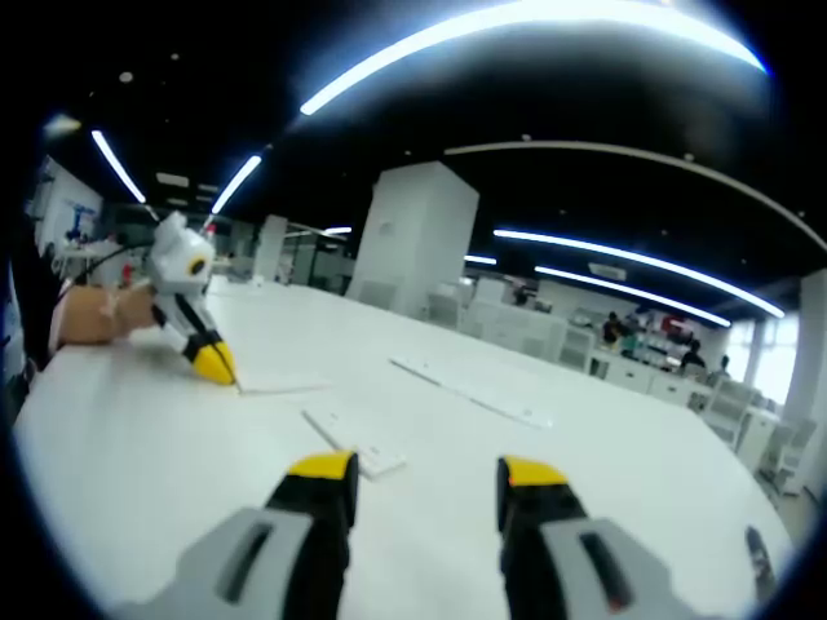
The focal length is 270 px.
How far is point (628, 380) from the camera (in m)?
1.674
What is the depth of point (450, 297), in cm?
260.2
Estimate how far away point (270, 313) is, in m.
0.600
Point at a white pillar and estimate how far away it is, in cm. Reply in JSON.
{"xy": [423, 207], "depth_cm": 294.7}
